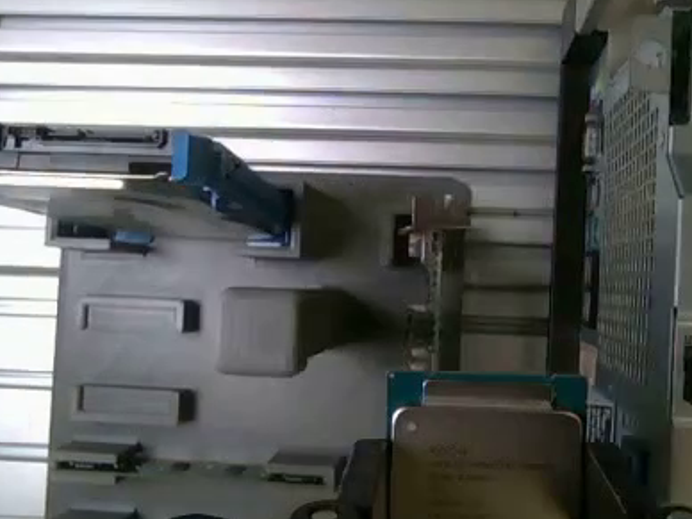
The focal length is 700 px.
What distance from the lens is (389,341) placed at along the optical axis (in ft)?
1.19

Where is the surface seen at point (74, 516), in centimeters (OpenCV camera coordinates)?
(-14.0, 13.3, 37.8)

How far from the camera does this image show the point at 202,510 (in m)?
0.37

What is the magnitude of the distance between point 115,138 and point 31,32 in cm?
22.4

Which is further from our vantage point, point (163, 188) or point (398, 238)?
point (398, 238)

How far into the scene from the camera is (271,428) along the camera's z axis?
0.37m

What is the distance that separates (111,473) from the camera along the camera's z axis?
362mm

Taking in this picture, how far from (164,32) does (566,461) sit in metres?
0.34

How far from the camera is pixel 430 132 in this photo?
0.37 meters

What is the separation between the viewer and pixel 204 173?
0.23 meters

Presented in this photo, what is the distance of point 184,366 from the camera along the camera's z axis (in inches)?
15.00

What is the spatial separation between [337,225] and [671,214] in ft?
0.65

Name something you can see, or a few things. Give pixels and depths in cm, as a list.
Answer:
- cpu (484,494): 13.7 cm

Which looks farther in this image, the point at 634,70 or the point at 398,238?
the point at 398,238

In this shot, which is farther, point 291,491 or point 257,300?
point 291,491

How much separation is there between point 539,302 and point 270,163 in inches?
6.40

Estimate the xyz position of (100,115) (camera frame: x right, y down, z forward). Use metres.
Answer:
(-0.135, -0.080, 0.406)

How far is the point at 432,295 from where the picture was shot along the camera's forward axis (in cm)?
29.1
